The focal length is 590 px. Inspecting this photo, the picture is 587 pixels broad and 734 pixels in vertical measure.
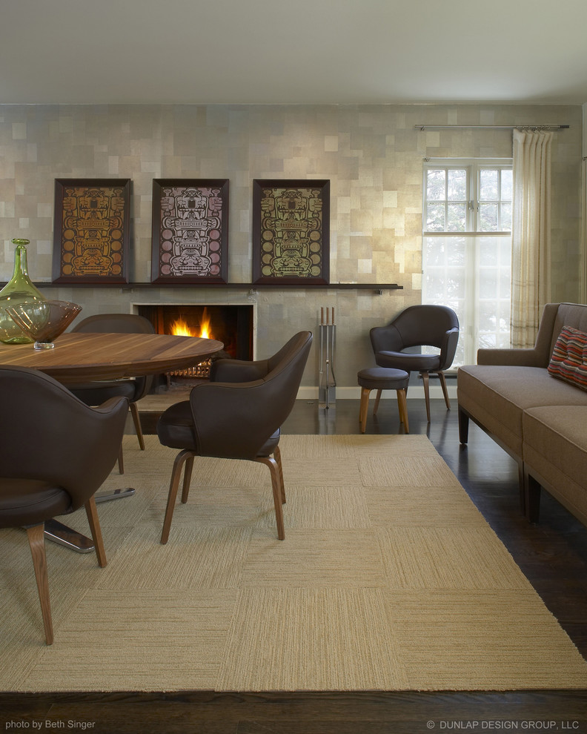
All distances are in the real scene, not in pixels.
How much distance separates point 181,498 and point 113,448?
1.02m

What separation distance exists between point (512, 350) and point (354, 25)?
7.90 ft

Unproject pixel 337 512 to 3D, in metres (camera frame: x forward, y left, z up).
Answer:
(2.78, -0.21, -0.69)

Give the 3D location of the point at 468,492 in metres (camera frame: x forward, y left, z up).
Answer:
(3.09, -0.92, -0.66)

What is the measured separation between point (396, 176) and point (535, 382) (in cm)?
283

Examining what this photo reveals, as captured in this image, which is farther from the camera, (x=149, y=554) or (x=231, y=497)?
(x=231, y=497)

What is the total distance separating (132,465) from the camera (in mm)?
3525

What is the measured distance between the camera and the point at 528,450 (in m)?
2.74

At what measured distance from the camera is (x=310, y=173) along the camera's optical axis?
17.9 ft

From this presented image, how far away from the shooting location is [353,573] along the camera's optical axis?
2.19m

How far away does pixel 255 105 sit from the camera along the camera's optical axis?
5.41 metres

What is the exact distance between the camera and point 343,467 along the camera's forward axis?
346cm

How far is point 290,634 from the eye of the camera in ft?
5.90

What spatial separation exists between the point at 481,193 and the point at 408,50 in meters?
1.82

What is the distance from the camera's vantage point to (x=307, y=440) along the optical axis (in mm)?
4078

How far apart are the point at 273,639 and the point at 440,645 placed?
1.63 ft

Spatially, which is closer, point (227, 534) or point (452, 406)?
point (227, 534)

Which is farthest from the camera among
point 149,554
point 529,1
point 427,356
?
point 427,356

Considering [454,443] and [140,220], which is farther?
[140,220]

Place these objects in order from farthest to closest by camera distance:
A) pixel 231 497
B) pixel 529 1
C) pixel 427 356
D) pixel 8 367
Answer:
1. pixel 427 356
2. pixel 529 1
3. pixel 231 497
4. pixel 8 367

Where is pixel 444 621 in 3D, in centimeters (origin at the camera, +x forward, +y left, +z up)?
(187, -48, -81)

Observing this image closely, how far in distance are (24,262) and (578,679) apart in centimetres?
284

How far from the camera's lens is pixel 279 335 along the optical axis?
557 cm
